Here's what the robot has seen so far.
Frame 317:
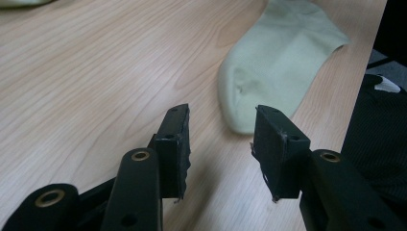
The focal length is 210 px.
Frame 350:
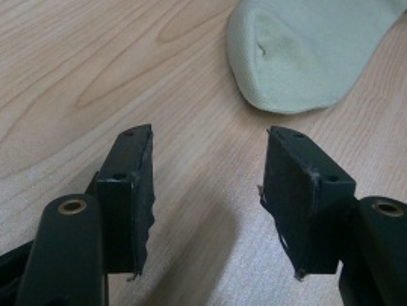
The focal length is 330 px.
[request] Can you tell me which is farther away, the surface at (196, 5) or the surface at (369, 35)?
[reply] Between the surface at (369, 35) and the surface at (196, 5), the one that lies farther from the camera is the surface at (369, 35).
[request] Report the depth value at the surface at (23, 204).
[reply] The depth of the surface at (23, 204) is 9.7 cm.
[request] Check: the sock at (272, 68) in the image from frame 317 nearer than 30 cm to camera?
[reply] yep
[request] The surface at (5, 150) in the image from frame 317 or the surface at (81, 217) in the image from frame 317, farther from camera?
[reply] When the surface at (5, 150) in the image from frame 317 and the surface at (81, 217) in the image from frame 317 are compared by camera distance, the farther is the surface at (5, 150) in the image from frame 317.
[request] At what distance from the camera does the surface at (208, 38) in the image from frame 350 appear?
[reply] The surface at (208, 38) in the image from frame 350 lies at roughly 15.4 cm from the camera.
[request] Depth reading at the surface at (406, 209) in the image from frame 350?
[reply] Measured from the camera, the surface at (406, 209) in the image from frame 350 is 7.0 cm away.
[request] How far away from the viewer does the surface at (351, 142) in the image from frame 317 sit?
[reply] The estimated depth of the surface at (351, 142) in the image from frame 317 from the camera is 19.5 cm.
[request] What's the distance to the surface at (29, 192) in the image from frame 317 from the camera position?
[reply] The distance between the lens and the surface at (29, 192) in the image from frame 317 is 10.5 cm.
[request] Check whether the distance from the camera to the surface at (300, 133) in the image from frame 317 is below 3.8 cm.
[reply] nope
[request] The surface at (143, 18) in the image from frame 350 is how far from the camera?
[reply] Relative to the camera, the surface at (143, 18) in the image from frame 350 sits at a depth of 14.8 cm.
